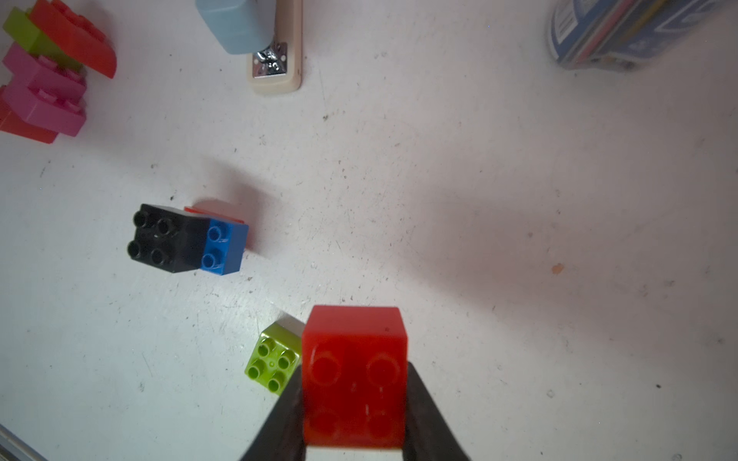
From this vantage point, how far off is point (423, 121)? 7.3 inches
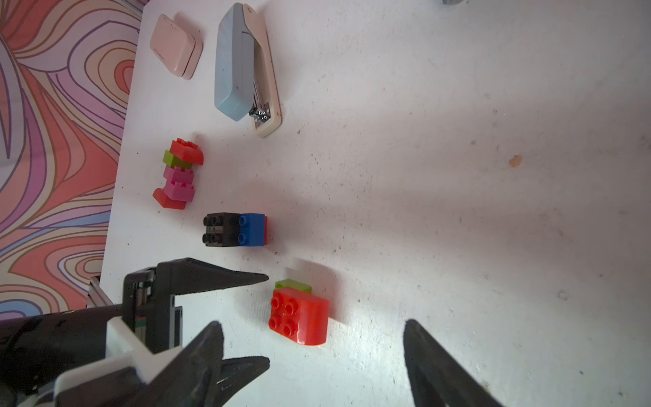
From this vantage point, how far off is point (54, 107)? 21.7 inches
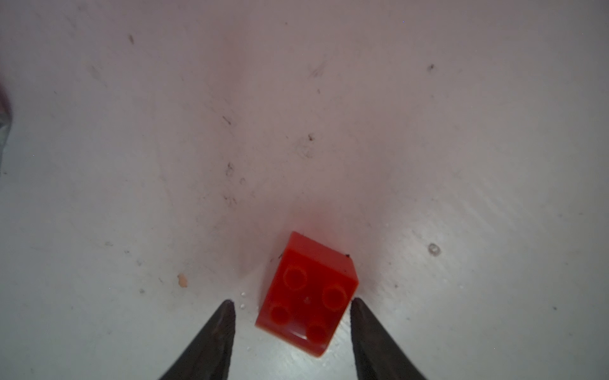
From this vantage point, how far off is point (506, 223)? 3.7 inches
